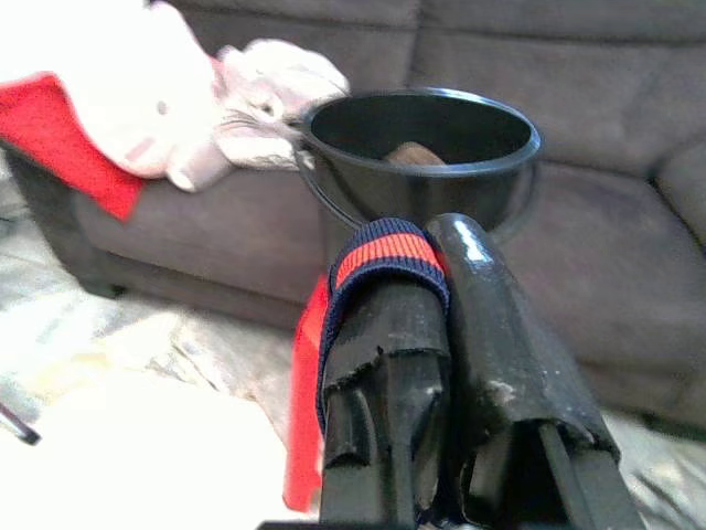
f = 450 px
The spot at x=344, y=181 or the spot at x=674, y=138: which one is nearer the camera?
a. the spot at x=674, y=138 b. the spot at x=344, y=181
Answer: b
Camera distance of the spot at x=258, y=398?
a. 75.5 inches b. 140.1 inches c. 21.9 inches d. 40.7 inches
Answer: d
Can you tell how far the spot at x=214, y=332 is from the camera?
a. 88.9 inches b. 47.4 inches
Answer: b
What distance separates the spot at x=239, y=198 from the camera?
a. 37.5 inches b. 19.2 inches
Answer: a
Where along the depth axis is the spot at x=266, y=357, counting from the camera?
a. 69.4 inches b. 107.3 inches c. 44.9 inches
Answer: c
